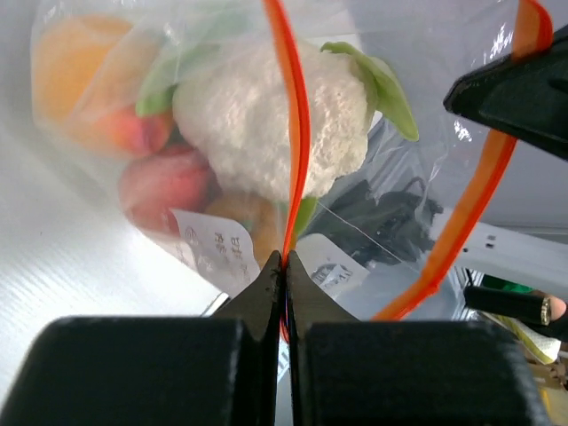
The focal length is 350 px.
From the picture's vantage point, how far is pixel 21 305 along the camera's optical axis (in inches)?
10.41

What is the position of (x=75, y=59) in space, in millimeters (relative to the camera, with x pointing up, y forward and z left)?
(114, 255, 156)

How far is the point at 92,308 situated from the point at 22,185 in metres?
0.116

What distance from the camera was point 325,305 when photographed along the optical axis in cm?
8.8

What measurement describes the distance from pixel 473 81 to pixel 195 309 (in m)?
0.330

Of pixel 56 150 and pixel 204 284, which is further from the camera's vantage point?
pixel 204 284

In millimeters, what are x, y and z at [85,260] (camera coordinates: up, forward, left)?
(-40, 294, 171)

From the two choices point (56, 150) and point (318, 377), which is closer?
point (318, 377)

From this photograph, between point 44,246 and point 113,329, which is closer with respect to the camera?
point 113,329

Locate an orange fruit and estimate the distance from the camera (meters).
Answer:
[74, 62], 0.254 meters

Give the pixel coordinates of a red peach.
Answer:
(169,182)

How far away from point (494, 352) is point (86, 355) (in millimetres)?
39

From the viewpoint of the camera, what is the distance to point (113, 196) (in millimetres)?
305

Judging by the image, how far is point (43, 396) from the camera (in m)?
0.030

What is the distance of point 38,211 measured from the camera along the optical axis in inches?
10.62

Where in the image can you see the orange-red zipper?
(297, 115)

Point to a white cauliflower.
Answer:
(266, 115)

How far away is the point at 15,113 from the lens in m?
0.259

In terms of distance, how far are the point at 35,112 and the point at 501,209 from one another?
763mm

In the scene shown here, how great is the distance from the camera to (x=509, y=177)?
0.653m

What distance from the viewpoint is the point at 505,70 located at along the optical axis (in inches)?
5.12
